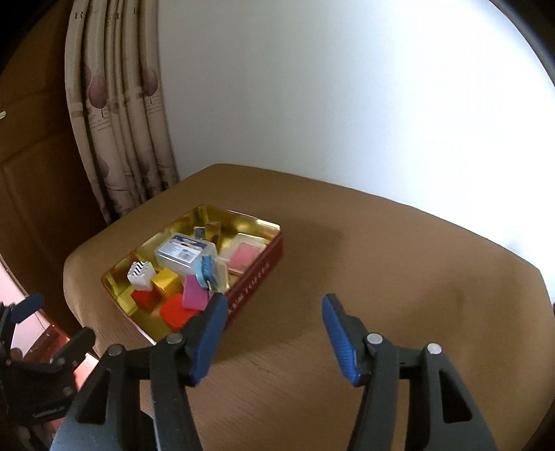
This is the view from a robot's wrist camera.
**the depth at the tin seen at (x=255, y=274)?**
Roughly 0.283 metres.

**What's the z-distance of the curtain seen at (x=118, y=121) from the camera?**
0.590 metres, roughly.

**Point (x=361, y=210) to the tin seen at (x=255, y=274), how far?**
My estimate is 0.316 metres.

